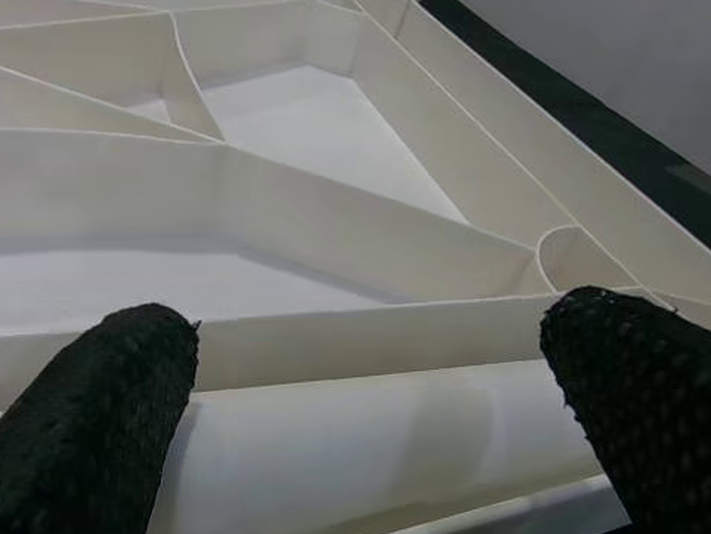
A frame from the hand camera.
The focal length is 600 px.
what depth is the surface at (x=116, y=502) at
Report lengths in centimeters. 6.9cm.
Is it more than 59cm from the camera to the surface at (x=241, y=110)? No.
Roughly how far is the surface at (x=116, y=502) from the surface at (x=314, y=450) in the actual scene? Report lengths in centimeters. 4.7cm.
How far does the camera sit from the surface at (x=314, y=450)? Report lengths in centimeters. 11.2cm.
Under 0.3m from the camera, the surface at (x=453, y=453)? Yes.
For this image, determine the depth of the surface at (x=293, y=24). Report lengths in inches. 12.8in.
